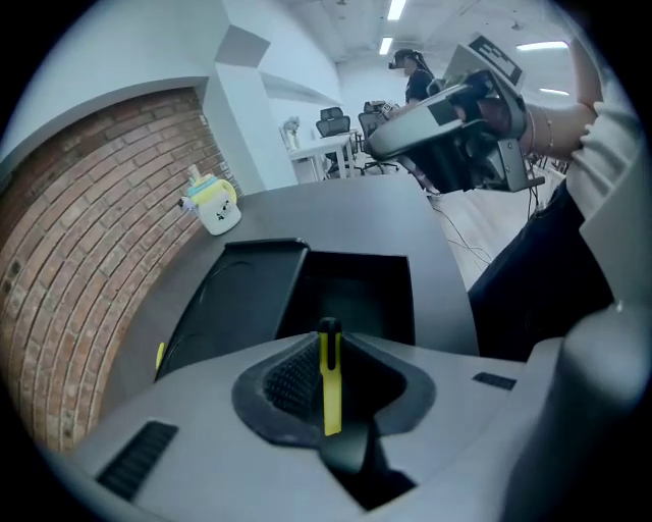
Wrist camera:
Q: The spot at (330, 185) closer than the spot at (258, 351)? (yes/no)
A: no
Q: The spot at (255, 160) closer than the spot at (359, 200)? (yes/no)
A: no
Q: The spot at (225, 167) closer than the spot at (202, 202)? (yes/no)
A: no
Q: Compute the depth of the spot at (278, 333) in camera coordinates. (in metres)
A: 0.122
